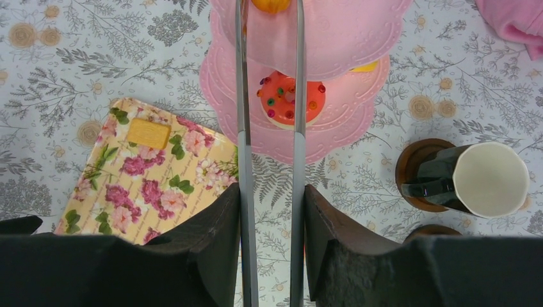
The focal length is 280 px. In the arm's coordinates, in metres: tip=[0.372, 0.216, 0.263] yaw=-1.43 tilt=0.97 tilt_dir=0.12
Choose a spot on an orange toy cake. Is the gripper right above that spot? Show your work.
Orange toy cake: at (276, 94)
Where the gripper would land: (270, 185)
Offset right in the image ≈ 0.006 m
Offset up in the image ≈ 0.092 m
Image right, in the arm's axes = (cos(yaw), sin(yaw)) = (cos(-1.43), sin(-1.43)) = (0.140, -0.990)
Image up, in the arm's axes = (-sin(yaw), cos(yaw)) = (0.990, 0.140)
Move = offset right * image right + offset up * image up = 0.006 * (0.140, -0.990) + 0.092 * (0.990, 0.140) = (0.092, 0.007) m
Goal = tip + move = (0.372, 0.216) + (0.092, 0.007) = (0.464, 0.223) m
Length of the move = sqrt(0.092^2 + 0.007^2) = 0.092 m
Lined up (within 0.02 m)? 0.092 >= 0.02, so no
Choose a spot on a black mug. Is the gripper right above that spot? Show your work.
Black mug: at (472, 180)
Where the gripper would land: (270, 185)
Offset right in the image ≈ 0.216 m
Offset up in the image ≈ 0.005 m
Image right, in the arm's axes = (cos(yaw), sin(yaw)) = (cos(-1.43), sin(-1.43)) = (0.140, -0.990)
Image up, in the arm's axes = (-sin(yaw), cos(yaw)) = (0.990, 0.140)
Move = offset right * image right + offset up * image up = 0.216 * (0.140, -0.990) + 0.005 * (0.990, 0.140) = (0.035, -0.213) m
Goal = tip + move = (0.372, 0.216) + (0.035, -0.213) = (0.407, 0.003) m
Length of the move = sqrt(0.035^2 + (-0.213)^2) = 0.216 m
Lined up (within 0.02 m)? 0.216 >= 0.02, so no
